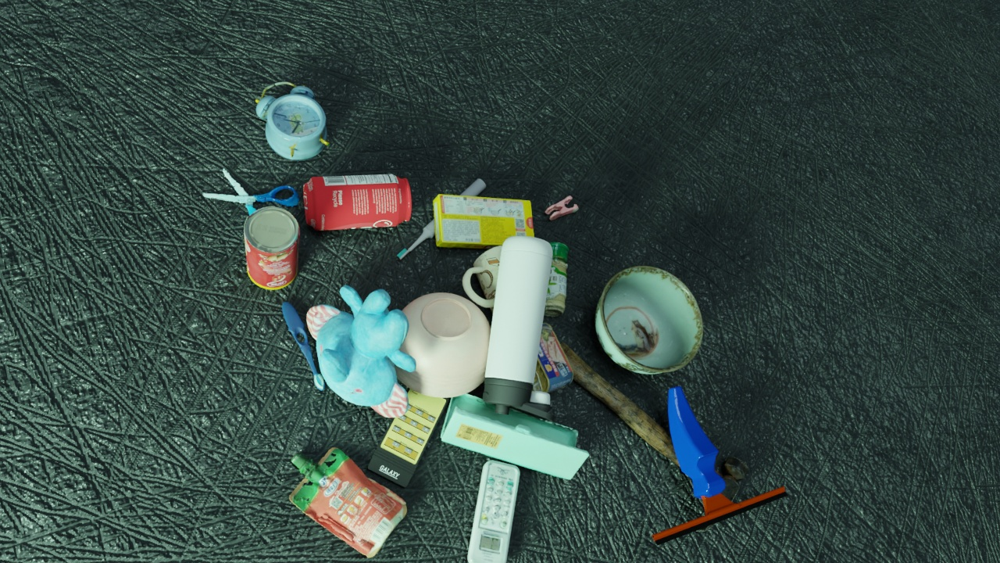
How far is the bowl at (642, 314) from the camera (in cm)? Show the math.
Opposite edges: (595, 321), (702, 322)
Actual span across the line of sight ~ 15.8 cm
Apparent span = sqrt((702 - 595)**2 + (322 - 321)**2) = 107 px
Focal length ~ 720 px
Depth = focal length * actual span / apparent span = 720 * 15.8 / 107 = 106.3 cm
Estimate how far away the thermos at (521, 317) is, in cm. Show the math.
Opposite edges: (519, 236), (518, 410)
Actual span across the line of sight ~ 22.9 cm
Apparent span = sqrt((519 - 518)**2 + (410 - 236)**2) = 174 px
Depth = focal length * actual span / apparent span = 720 * 22.9 / 174 = 94.8 cm
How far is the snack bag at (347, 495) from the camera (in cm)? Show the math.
Opposite edges: (292, 457), (389, 534)
Actual span across the line of sight ~ 15.3 cm
Apparent span = sqrt((389 - 292)**2 + (534 - 457)**2) = 124 px
Depth = focal length * actual span / apparent span = 720 * 15.3 / 124 = 88.8 cm
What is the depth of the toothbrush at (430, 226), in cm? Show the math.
Opposite edges: (399, 258), (484, 181)
Actual span across the line of sight ~ 17.3 cm
Apparent span = sqrt((484 - 399)**2 + (258 - 181)**2) = 115 px
Depth = focal length * actual span / apparent span = 720 * 17.3 / 115 = 108.3 cm
